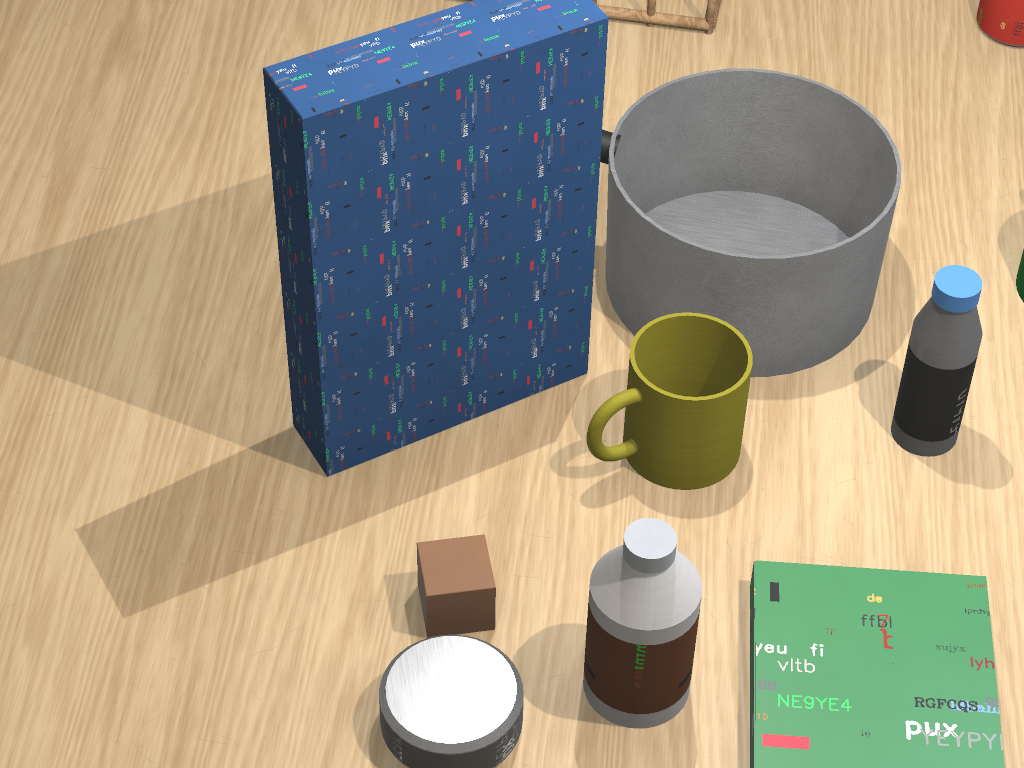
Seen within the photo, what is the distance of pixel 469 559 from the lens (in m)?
1.317

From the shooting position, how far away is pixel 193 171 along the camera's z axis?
162.8 cm

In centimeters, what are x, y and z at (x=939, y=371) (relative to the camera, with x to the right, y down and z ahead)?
(27.5, -0.8, 138.0)

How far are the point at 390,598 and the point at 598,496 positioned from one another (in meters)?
0.159

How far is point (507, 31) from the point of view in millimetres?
1256

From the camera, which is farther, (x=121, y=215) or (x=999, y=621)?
(x=121, y=215)

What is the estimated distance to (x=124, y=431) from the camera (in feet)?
4.735

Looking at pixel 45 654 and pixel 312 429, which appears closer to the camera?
pixel 45 654

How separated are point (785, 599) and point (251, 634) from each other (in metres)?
0.330

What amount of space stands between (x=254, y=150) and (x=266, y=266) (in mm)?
131

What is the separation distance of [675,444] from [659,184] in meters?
0.276

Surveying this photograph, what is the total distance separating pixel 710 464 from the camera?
55.18 inches

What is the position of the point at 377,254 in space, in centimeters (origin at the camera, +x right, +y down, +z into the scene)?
(-8.1, -7.8, 130.1)

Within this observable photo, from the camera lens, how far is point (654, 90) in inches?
59.87

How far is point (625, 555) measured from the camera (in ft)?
3.964

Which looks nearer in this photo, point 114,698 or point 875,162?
point 114,698

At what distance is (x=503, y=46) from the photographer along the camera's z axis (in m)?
1.246
